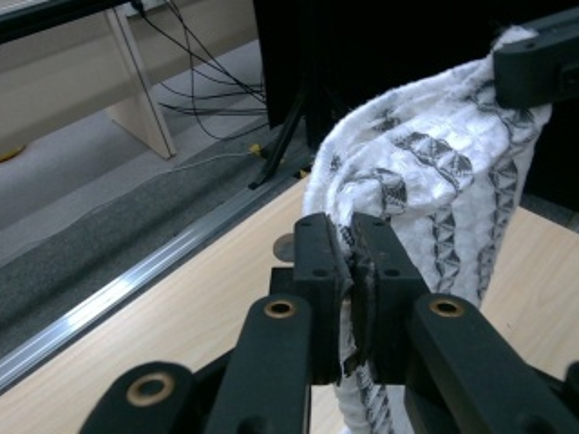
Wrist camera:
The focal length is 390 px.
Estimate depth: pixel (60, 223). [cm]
150.6 cm

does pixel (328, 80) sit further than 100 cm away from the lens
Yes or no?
Yes

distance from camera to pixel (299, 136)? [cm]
168.4 cm

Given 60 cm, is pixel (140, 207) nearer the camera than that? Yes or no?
No

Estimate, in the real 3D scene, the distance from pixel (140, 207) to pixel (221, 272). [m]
1.147 m

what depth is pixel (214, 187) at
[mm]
1551 mm

